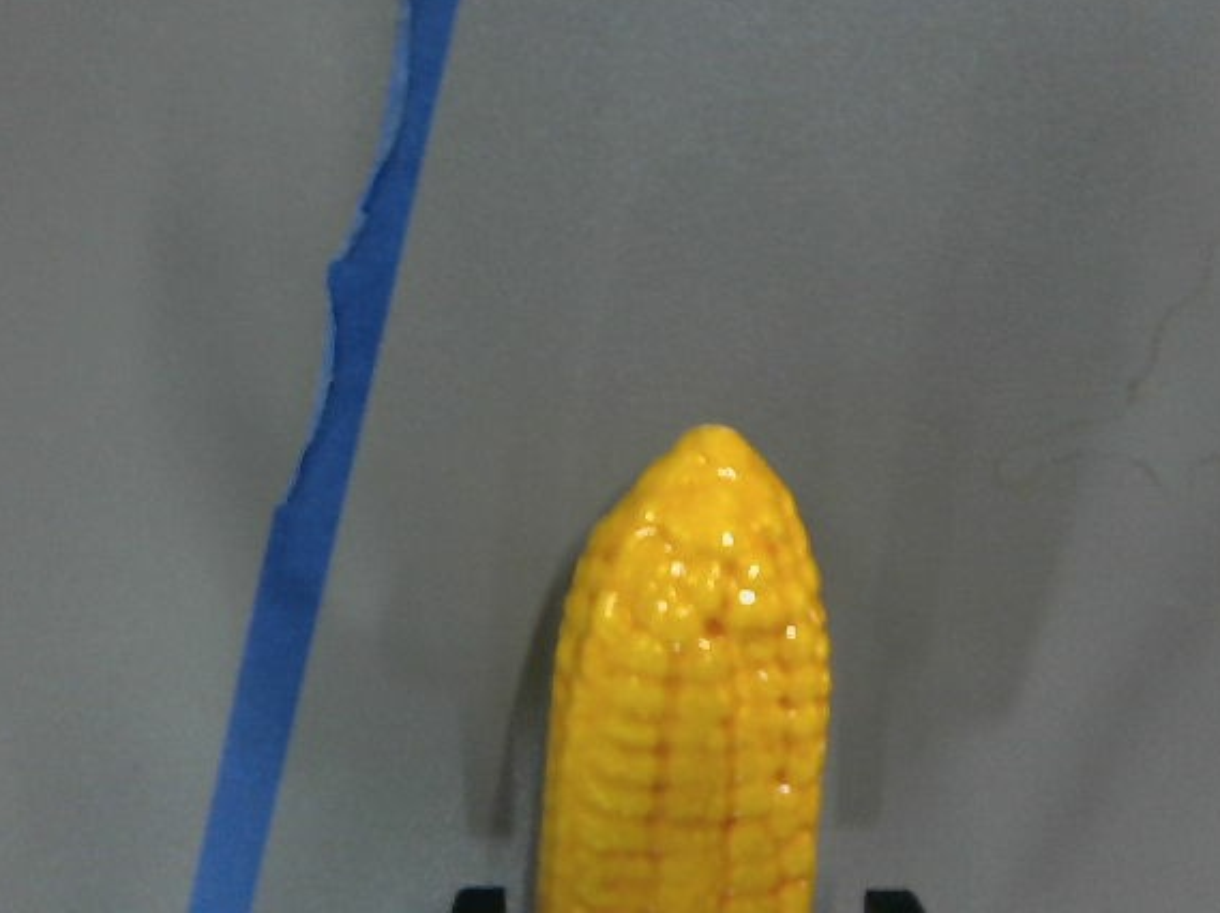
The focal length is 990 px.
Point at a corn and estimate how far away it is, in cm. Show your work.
Pixel: (689, 719)
Endpoints: (556, 664), (827, 684)
Size in pixels = sqrt((827 - 556)**2 + (684 - 664)**2) = 272 px
Actual size ~ 3.8 cm
Distance = focal length * actual size / size in pixels = 990 * 3.8 / 272 = 13.8 cm
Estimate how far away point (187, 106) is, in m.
0.14
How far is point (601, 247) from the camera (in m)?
0.15
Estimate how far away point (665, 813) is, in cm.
13.3
